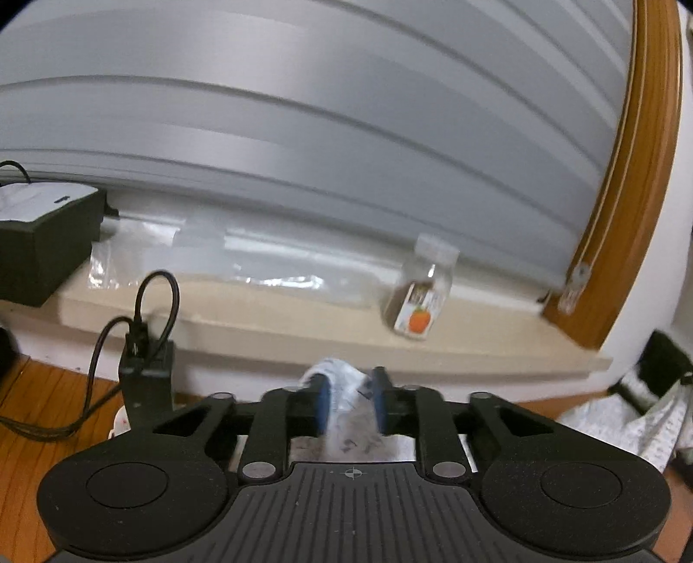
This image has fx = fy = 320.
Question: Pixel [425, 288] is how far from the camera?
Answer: 28.3 centimetres

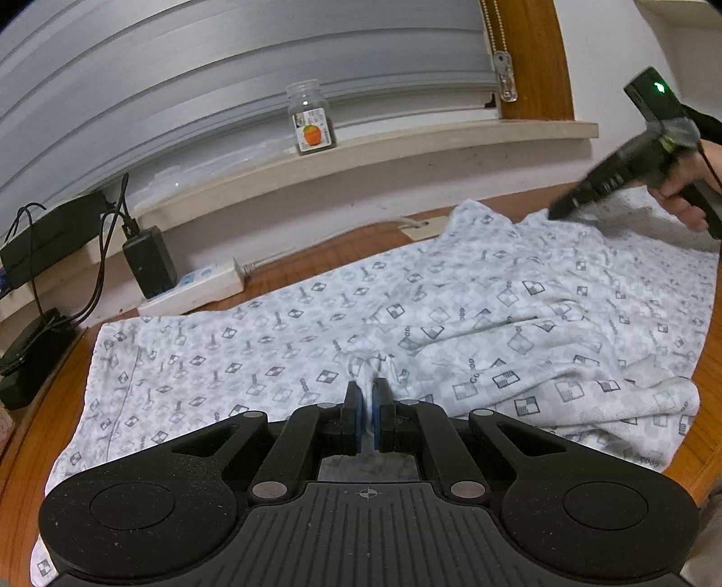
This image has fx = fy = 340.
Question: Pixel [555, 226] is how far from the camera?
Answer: 29.2 centimetres

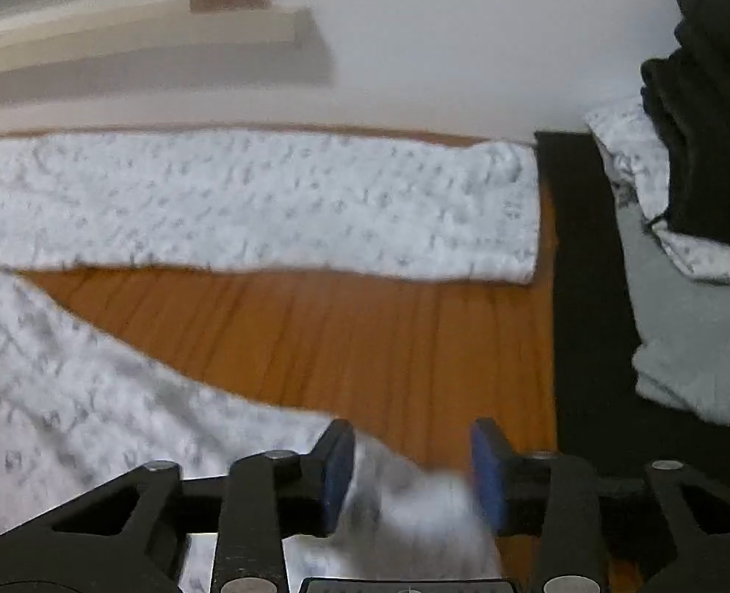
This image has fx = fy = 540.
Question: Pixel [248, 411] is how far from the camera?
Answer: 23.0 centimetres

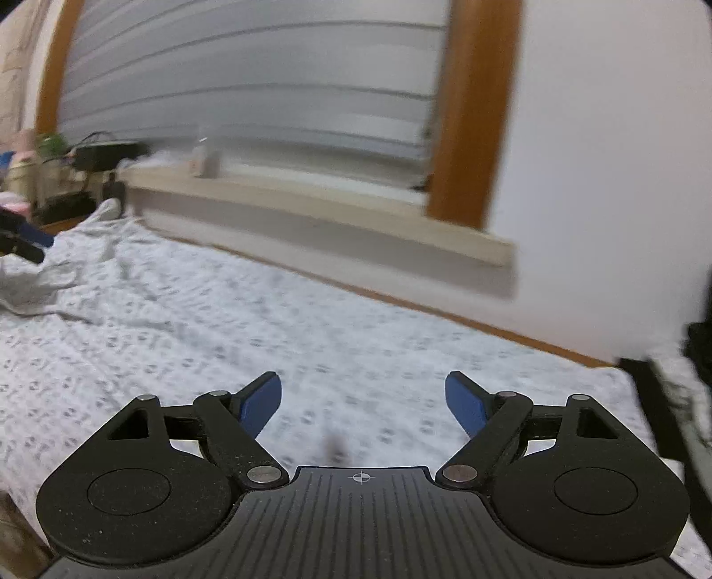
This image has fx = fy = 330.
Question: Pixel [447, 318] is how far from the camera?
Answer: 42.2 centimetres

